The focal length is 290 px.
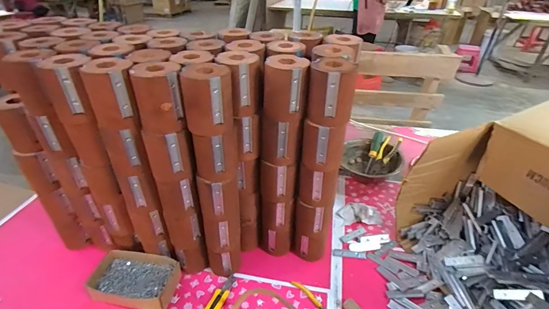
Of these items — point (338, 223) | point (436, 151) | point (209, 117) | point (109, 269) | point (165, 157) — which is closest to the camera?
point (209, 117)

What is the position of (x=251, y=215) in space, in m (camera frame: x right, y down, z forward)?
(-0.054, 0.145, 0.699)

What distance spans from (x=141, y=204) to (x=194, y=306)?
256 millimetres

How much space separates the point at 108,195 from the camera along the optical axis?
2.074 ft

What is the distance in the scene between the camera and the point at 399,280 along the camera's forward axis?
68.7 cm

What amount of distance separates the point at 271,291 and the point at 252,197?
8.66 inches

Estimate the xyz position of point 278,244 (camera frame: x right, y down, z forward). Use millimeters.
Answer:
(11, 225, 732)

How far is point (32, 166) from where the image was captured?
0.64 metres

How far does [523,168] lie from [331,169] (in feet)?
1.21

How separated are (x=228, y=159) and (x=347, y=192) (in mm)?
520

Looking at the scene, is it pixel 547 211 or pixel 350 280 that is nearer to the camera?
pixel 547 211

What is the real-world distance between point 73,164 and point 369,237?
28.45 inches

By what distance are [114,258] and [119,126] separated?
1.191 feet

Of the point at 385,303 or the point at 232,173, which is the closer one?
the point at 232,173

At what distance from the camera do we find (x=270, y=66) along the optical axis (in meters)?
0.48

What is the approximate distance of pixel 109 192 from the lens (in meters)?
0.63

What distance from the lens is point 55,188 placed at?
0.67m

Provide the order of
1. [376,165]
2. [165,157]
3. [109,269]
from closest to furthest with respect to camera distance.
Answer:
1. [165,157]
2. [109,269]
3. [376,165]

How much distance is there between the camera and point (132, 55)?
52.1 centimetres

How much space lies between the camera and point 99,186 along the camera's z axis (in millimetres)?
633

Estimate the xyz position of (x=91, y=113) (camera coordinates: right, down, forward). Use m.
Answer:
(-0.317, -0.071, 0.504)

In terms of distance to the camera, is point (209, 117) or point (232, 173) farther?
point (232, 173)

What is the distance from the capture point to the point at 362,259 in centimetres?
73.5
